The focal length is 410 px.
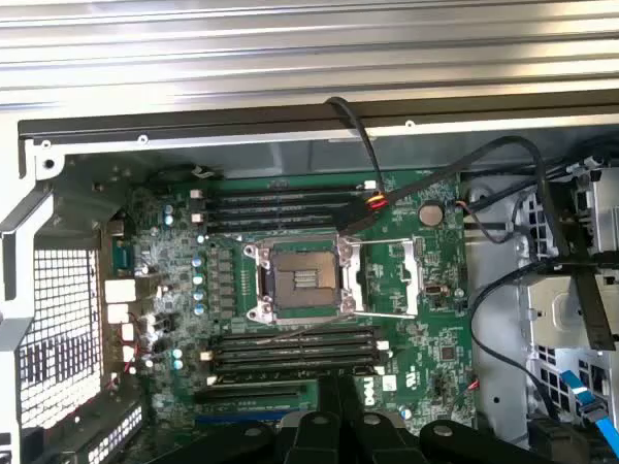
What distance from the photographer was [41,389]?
0.227 m

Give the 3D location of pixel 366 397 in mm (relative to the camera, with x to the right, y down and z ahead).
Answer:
(51, 146, 356)

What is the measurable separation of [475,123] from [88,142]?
20.2 centimetres

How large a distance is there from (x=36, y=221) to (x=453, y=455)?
9.08 inches

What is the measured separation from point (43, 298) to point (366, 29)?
0.352 metres

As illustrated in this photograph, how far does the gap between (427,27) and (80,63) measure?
33.4 centimetres

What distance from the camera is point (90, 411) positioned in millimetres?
286

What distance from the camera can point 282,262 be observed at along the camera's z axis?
1.173ft

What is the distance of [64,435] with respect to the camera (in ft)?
0.824

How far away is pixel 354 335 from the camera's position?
352mm

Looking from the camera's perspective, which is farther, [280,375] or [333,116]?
[280,375]

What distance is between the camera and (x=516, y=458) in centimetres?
8.9

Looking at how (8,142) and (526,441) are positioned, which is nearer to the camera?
(8,142)

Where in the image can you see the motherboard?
(388, 323)

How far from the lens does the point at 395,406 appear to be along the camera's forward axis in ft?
1.168

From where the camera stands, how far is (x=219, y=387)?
1.138 ft

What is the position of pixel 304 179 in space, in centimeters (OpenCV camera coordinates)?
(-0.4, -4.6, 36.0)

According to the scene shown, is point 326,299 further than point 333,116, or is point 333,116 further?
point 326,299
